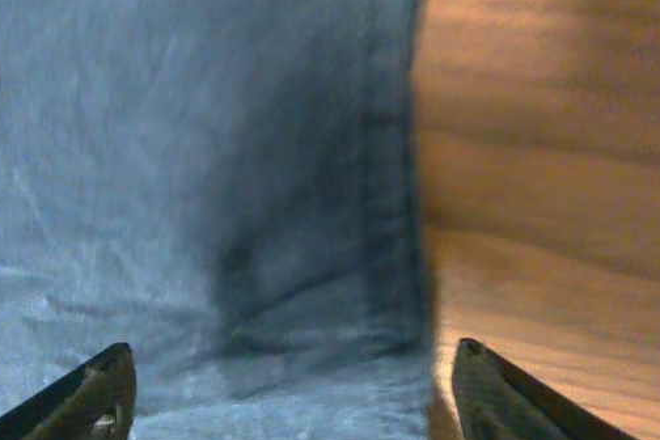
**Which ways, and how much each, should the gripper shift so its fingertips land on the navy fabric at x=144, y=178?
1. 49 millimetres to the left, 25 millimetres down, 62 millimetres forward 2. 49 millimetres to the right, 25 millimetres up, 62 millimetres forward 3. 49 millimetres to the left, 25 millimetres up, 62 millimetres forward 4. 49 millimetres to the right, 25 millimetres down, 62 millimetres forward**
3.

